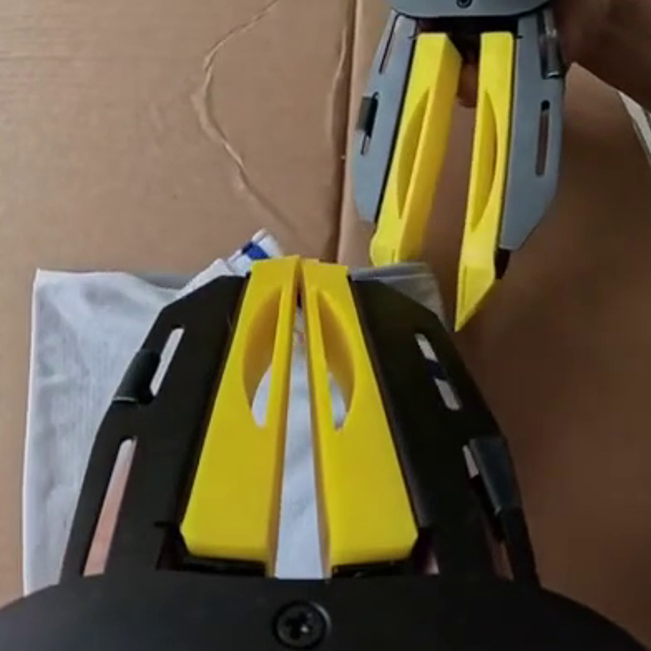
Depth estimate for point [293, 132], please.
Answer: I'd say 34.0 centimetres.
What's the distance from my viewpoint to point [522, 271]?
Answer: Close to 32.8 centimetres.
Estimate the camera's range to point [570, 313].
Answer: Its depth is about 32.4 centimetres.
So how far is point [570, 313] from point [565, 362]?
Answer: Looks like 3.9 centimetres.
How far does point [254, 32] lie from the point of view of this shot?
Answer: That's 37.1 centimetres.
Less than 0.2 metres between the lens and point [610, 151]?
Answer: no
